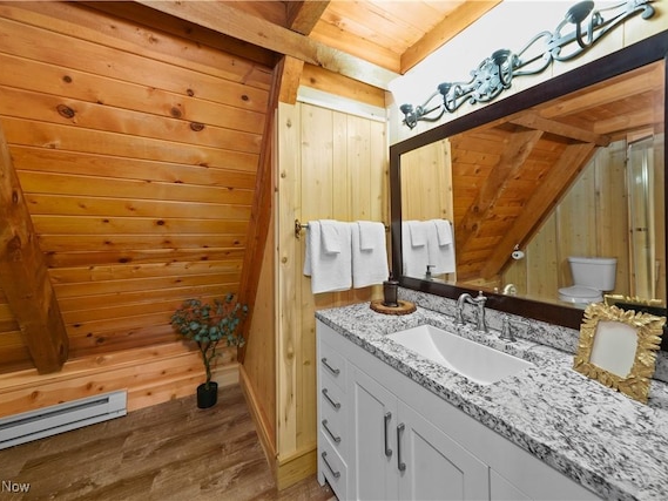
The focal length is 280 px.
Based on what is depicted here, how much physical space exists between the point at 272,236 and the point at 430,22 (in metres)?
1.35

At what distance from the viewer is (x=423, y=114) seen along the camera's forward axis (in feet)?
4.92

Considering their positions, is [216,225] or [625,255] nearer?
[625,255]

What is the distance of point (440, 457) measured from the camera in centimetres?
76

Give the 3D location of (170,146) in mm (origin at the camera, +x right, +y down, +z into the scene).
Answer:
(-800, -514, 1406)

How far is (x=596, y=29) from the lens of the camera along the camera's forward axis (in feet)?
2.81

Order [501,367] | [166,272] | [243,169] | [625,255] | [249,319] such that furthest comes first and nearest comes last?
[249,319]
[166,272]
[243,169]
[501,367]
[625,255]

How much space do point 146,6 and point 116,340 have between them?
214cm

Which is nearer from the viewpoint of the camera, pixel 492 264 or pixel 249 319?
pixel 492 264

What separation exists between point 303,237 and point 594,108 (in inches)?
49.1

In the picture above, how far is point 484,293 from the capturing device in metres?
1.22

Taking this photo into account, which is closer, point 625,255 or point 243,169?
point 625,255

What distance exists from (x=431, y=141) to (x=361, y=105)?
49 centimetres

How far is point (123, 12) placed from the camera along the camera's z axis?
1.12 meters

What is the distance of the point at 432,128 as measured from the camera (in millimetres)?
1458

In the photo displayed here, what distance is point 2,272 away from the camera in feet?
4.66

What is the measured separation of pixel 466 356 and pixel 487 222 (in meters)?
0.61

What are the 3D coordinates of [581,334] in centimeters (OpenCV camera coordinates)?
(73, 25, 82)

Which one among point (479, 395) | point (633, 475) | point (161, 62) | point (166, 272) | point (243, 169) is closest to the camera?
point (633, 475)

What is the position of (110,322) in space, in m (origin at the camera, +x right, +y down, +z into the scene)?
(-1.57, 0.50, 2.02)

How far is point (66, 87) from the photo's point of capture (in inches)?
45.7

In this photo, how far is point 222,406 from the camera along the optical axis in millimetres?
2203

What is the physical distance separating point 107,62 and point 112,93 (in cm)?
11
